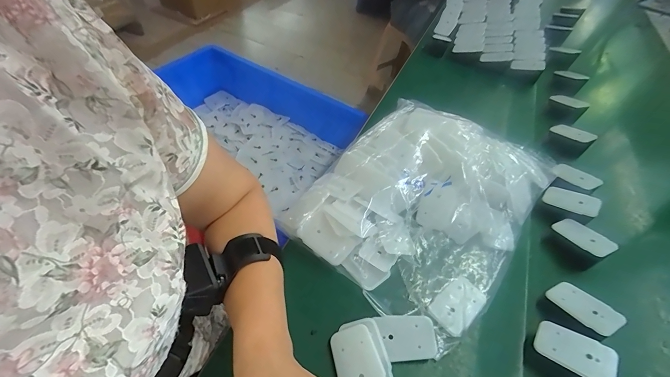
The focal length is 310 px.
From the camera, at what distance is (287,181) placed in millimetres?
761

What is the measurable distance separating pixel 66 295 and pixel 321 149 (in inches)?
27.49

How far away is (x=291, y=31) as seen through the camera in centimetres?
203.9

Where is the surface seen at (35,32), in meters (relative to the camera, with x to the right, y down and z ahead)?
(-0.147, -0.077, 0.158)

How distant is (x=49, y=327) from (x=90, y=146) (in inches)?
3.78

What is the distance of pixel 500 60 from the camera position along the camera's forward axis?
68.7cm

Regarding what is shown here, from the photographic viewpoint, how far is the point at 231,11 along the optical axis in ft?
6.58

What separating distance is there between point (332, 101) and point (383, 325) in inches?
22.81

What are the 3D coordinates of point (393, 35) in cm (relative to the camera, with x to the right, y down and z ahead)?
(27.6, -71.3, 146.6)

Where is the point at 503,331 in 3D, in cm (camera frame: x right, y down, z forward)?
(19.2, 16.2, 35.0)

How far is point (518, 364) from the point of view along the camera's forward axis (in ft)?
1.08

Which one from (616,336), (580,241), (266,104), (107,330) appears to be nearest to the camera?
(107,330)

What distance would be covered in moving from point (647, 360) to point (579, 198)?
20.3 centimetres

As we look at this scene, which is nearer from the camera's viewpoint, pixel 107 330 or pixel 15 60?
pixel 15 60

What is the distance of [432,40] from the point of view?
764mm

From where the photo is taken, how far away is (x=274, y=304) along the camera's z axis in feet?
0.90

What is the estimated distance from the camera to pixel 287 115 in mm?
885

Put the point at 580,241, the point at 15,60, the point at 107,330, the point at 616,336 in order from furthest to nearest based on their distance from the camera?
the point at 580,241
the point at 616,336
the point at 107,330
the point at 15,60

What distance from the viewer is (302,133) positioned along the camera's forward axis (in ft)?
2.83

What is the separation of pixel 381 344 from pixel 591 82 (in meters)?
1.53

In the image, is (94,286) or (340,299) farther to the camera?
(340,299)

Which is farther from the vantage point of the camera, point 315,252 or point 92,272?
point 315,252

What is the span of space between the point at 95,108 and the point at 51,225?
0.220ft
